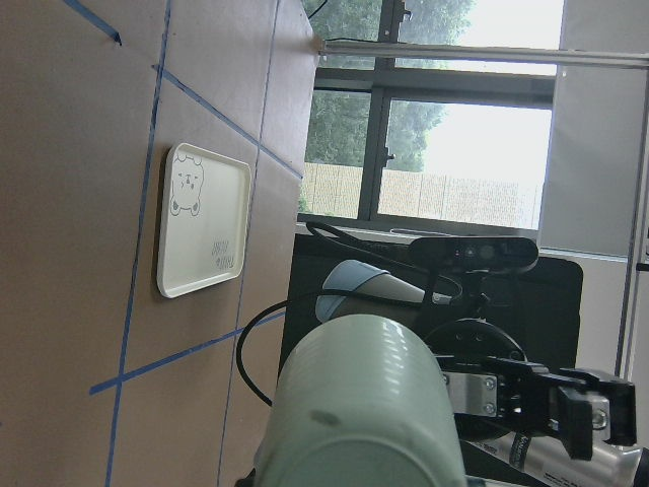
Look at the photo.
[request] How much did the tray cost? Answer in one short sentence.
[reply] I can't tell what the tray cost from a photo.
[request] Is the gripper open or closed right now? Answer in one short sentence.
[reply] I can't tell, because the gripper's jaws aren't clearly visible in this view.
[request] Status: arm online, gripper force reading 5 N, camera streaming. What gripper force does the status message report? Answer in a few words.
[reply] 5 N
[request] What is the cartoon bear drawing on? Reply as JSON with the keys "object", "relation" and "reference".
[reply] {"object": "cartoon bear drawing", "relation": "on", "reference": "white tray"}
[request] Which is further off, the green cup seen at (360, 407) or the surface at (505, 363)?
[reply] The surface at (505, 363).
